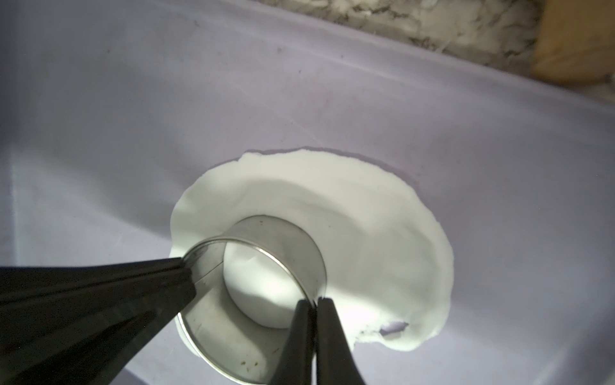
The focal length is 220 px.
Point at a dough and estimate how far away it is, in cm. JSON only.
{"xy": [379, 237], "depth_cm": 10.7}
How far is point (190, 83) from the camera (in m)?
0.119
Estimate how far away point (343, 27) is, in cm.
8.9
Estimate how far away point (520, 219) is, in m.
0.091
